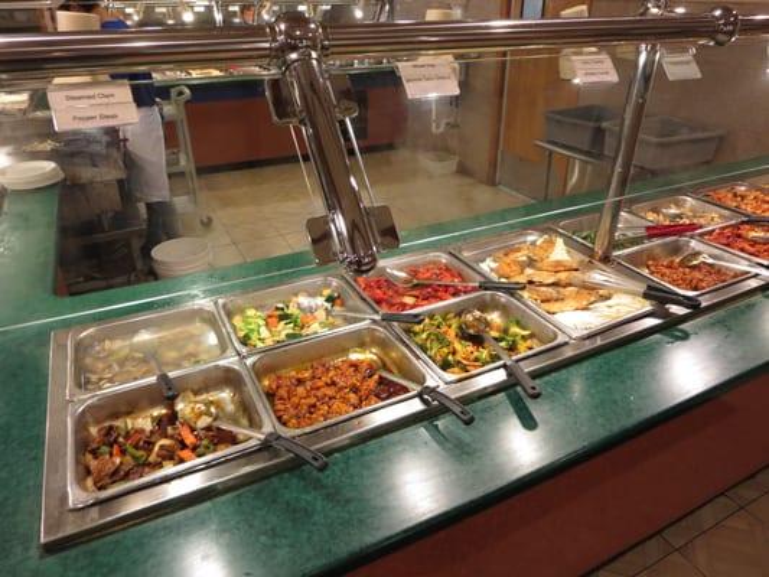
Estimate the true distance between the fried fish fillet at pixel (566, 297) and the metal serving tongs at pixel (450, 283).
0.8 ft

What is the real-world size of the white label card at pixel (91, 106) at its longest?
0.4 ft

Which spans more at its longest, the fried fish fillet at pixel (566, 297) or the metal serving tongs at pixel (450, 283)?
the metal serving tongs

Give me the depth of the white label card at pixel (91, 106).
3.3 ft

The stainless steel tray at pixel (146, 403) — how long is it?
1.1 ft

